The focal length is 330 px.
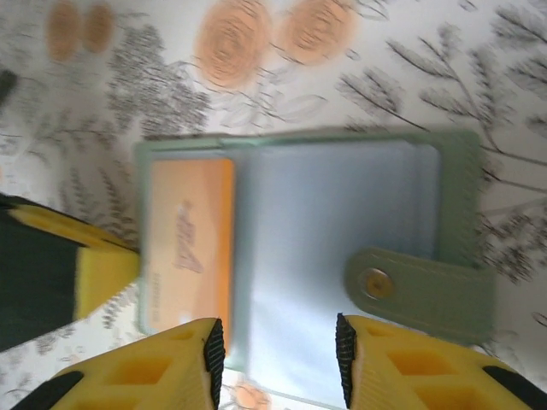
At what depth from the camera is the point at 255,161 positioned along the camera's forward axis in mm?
145

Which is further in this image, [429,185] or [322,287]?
[322,287]

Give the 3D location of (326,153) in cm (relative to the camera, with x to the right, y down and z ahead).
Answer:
(1.9, -2.0, 12.9)

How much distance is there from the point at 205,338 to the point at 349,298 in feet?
0.19

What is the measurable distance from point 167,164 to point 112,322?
11.3 centimetres

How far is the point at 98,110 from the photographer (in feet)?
0.66

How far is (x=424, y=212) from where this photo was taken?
4.40 inches

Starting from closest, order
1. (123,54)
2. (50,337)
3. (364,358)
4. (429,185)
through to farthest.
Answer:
(364,358) < (429,185) < (123,54) < (50,337)

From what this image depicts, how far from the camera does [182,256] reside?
0.15m

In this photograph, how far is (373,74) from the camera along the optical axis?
0.12 m

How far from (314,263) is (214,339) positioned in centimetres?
6.1

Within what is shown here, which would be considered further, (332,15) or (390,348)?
(332,15)

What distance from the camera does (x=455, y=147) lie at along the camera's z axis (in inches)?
4.19

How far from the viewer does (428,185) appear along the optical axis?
11.1cm

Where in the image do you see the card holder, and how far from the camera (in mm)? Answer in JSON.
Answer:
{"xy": [325, 231], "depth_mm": 130}

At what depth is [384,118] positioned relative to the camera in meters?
0.12

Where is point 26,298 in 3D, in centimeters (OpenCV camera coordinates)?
(-10.5, 3.9, 13.9)
